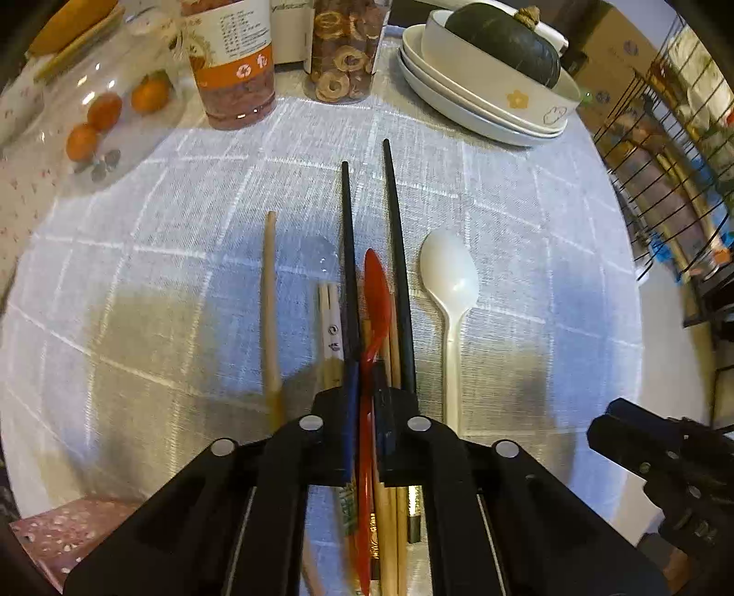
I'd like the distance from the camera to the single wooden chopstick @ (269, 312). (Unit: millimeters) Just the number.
139

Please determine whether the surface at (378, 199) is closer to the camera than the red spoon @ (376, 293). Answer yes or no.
no

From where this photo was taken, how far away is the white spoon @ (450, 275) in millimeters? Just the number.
160

